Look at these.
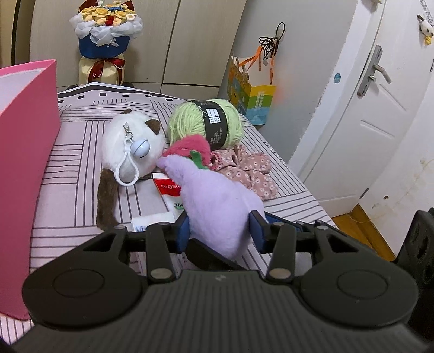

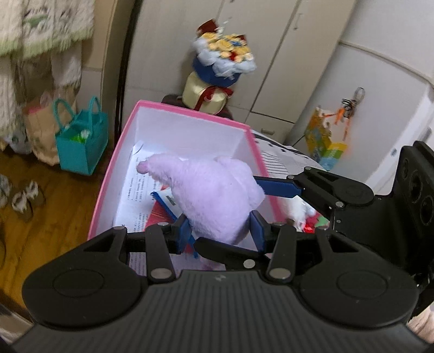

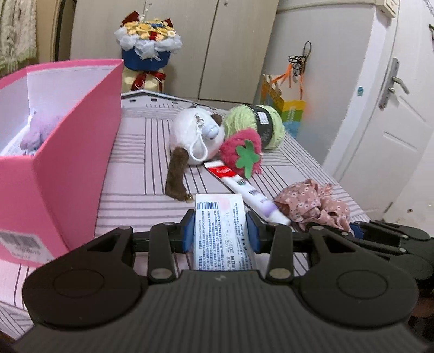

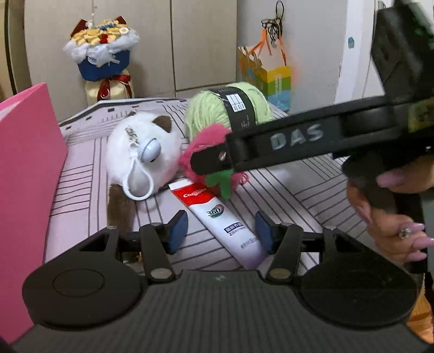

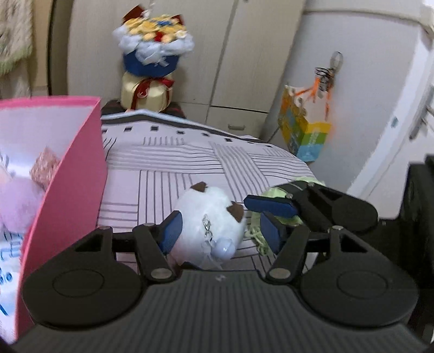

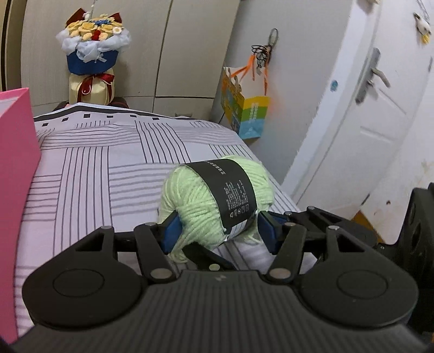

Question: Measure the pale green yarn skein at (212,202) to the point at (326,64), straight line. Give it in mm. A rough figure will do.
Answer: 576 mm.

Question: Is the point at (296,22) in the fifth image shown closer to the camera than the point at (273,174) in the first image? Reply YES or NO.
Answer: NO.

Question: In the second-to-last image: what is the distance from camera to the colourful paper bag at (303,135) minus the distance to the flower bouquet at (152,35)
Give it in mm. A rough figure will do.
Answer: 167 mm.

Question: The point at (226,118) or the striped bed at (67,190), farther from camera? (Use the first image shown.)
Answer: The point at (226,118).

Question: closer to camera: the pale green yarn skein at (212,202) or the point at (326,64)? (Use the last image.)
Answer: The pale green yarn skein at (212,202).

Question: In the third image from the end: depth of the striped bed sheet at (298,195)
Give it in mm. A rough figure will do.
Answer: 194 mm.

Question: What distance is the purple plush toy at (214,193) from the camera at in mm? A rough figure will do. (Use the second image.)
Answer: 139 mm.

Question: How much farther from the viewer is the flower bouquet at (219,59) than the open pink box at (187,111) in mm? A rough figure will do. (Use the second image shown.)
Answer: 313 mm.

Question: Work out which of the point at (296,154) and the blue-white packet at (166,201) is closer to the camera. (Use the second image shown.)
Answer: The blue-white packet at (166,201).

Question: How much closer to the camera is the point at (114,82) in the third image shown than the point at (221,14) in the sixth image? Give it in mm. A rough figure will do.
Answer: 581 mm.

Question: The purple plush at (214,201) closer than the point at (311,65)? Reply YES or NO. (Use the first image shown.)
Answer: YES.

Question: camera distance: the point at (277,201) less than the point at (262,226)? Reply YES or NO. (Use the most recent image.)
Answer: NO.

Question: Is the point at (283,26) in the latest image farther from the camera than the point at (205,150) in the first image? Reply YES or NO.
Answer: YES.

